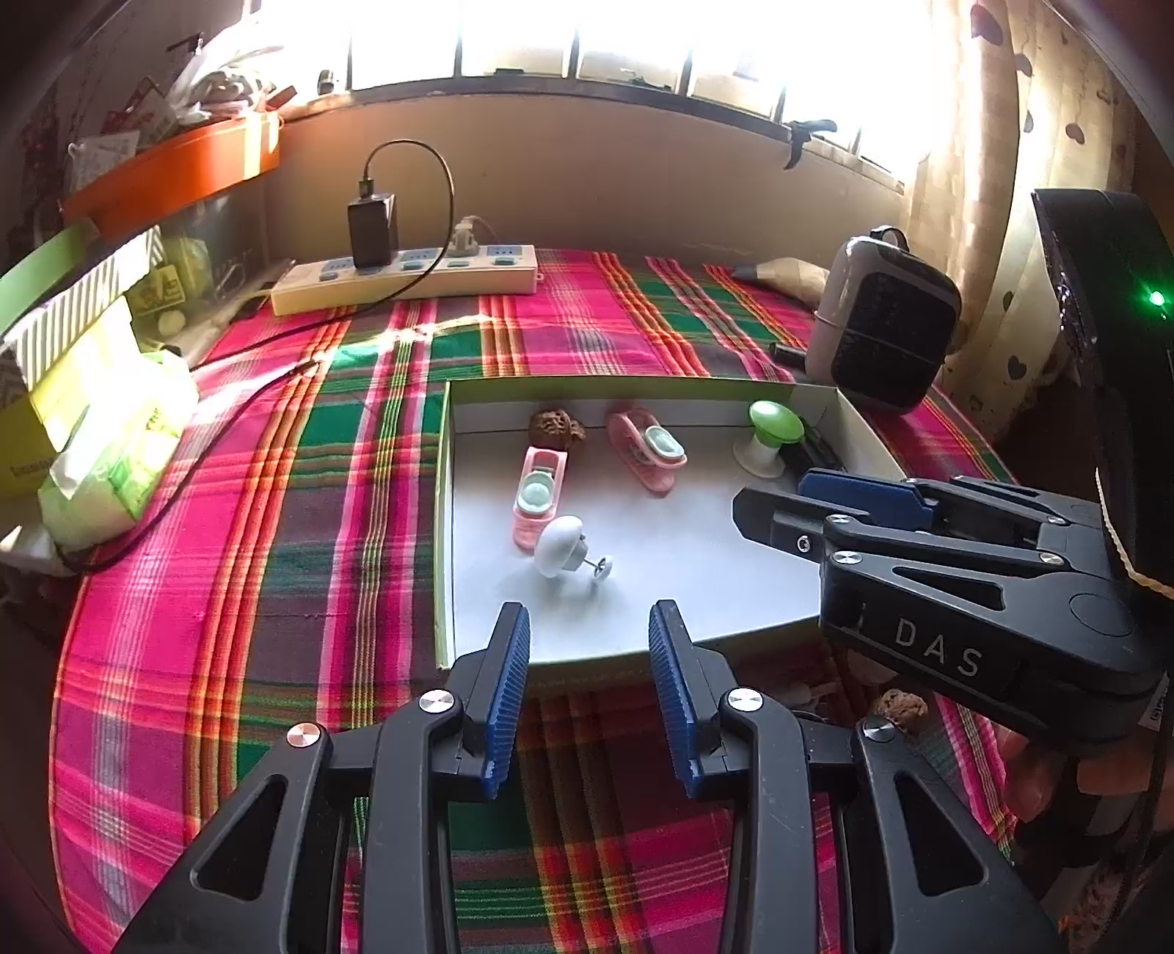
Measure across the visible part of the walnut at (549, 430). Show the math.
Real size ≈ 2.6 cm
Endpoints: (528, 430), (583, 430)
Apparent size = 583 - 528 = 55 px
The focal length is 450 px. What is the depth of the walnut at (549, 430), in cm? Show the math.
Depth = focal length · real size / apparent size = 450 · 2.6 / 55 = 21.3 cm
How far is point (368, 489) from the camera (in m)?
0.205
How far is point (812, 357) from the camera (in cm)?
30.5
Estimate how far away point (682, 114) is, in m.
0.397
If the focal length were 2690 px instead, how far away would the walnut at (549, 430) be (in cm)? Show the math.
Depth = focal length · real size / apparent size = 2690 · 2.6 / 55 = 127.2 cm
